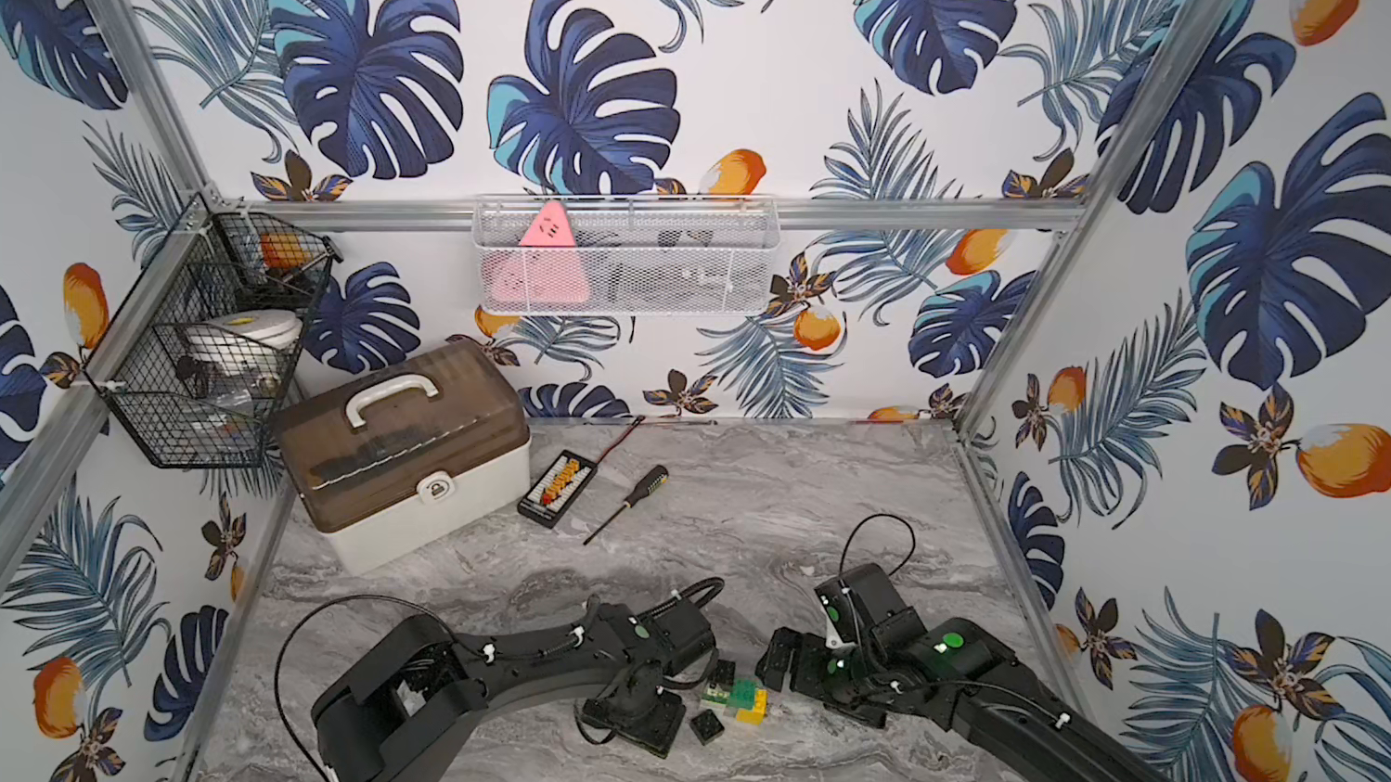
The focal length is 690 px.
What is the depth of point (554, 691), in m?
0.567
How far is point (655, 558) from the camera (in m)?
1.053
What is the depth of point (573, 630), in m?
0.583
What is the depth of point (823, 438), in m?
1.217
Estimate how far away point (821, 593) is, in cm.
66.2
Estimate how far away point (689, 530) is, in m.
1.091
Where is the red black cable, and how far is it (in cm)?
(637, 421), 123.6 cm
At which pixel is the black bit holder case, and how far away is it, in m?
(556, 491), 1.109 m
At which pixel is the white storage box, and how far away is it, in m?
(399, 459), 0.903 m
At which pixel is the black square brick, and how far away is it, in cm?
(706, 726), 87.3 cm
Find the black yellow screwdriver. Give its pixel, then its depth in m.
(658, 477), 1.122 m
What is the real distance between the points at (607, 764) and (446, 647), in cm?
43.6
